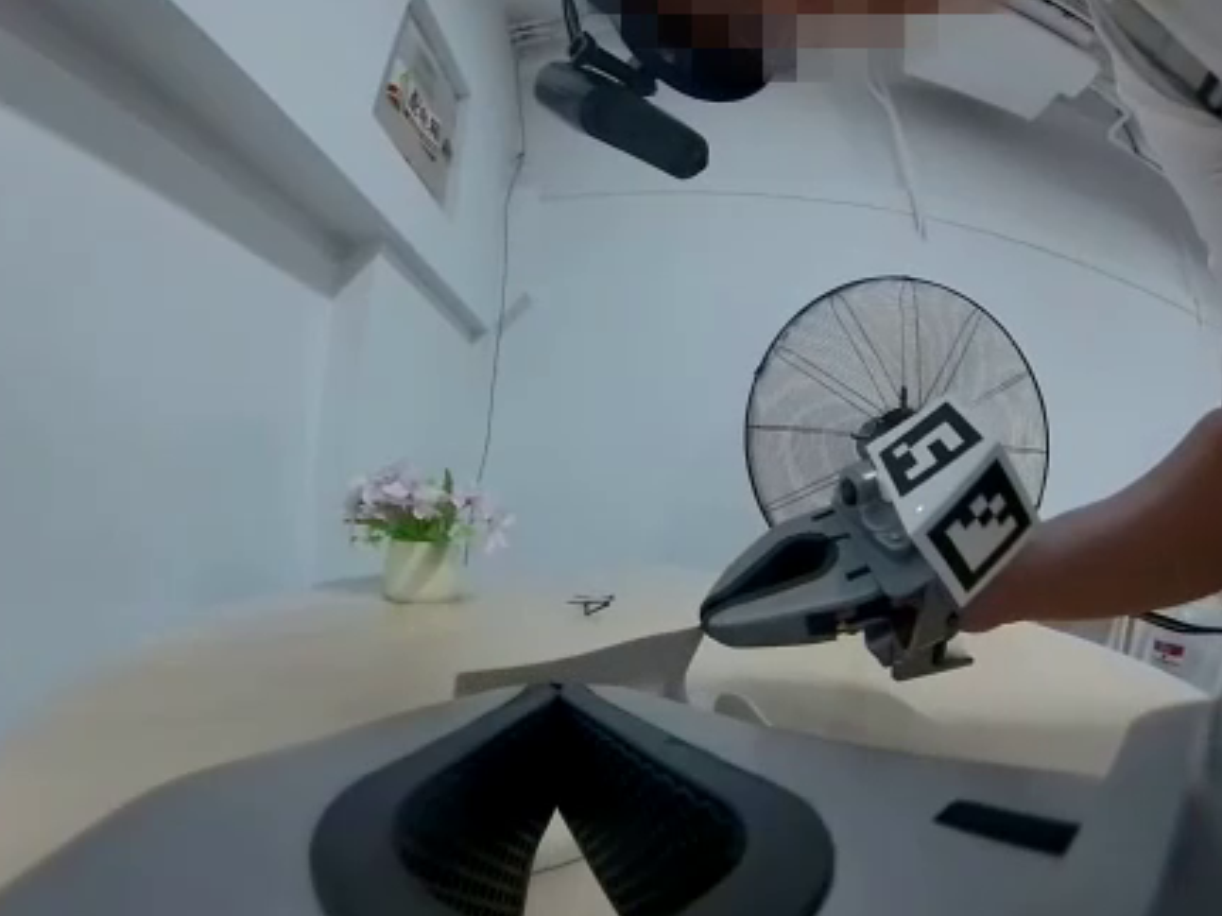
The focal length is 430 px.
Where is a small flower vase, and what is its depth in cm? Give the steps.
Pixel: (421, 571)
Edge pixels: (384, 572), (460, 572)
Span in pixels = 460 - 384 = 76 px
True span ≈ 10.0 cm
Distance from the camera = focal length × true span / span in pixels = 430 × 10.0 / 76 = 56.6 cm
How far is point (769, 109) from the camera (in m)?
1.48
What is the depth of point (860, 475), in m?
0.23
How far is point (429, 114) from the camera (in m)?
1.04
